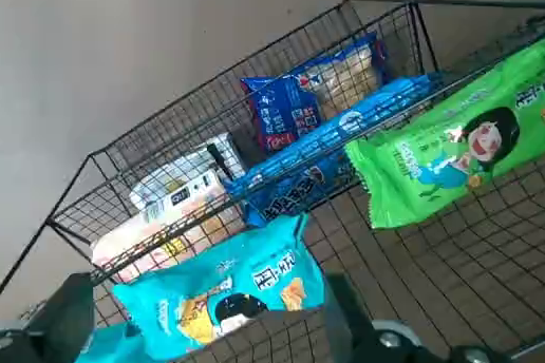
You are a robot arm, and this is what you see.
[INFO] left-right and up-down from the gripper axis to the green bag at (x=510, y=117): right 145 mm, then up 58 mm
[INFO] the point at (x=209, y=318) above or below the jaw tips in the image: below
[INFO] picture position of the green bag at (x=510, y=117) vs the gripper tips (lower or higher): higher
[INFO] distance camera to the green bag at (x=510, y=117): 200 mm
